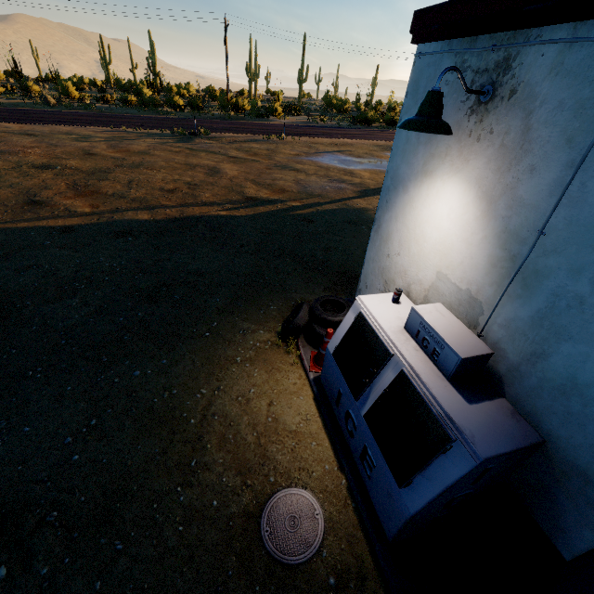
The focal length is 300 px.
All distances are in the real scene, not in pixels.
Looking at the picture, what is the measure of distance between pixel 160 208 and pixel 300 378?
8473 millimetres

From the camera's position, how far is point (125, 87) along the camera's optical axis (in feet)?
156

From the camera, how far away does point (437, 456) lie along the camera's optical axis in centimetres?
235

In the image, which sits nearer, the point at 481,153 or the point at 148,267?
the point at 481,153

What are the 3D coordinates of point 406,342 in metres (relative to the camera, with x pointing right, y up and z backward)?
(1.11, -0.46, -3.01)

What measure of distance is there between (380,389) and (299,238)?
6.56 meters

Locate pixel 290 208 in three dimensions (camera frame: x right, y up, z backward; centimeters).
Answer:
(-26, 331, -1108)

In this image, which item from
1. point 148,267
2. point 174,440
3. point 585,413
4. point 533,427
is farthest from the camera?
point 148,267

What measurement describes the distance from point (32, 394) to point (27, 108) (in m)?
35.0

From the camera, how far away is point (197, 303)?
6.05 m

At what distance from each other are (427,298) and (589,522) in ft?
6.88

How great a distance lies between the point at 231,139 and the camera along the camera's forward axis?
21234 millimetres

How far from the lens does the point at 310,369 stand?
14.8ft

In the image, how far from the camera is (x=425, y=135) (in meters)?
3.19

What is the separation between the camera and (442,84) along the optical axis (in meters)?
2.91

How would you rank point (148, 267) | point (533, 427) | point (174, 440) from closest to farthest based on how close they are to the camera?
point (533, 427)
point (174, 440)
point (148, 267)

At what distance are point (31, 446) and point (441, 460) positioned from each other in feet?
14.8

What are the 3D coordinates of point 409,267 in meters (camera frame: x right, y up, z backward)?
(1.38, 0.36, -3.62)

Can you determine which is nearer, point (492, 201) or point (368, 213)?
point (492, 201)

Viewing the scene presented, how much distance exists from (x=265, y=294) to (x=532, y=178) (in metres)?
4.90

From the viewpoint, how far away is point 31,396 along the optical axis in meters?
4.13

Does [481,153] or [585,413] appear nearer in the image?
[585,413]

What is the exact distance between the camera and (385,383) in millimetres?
2977
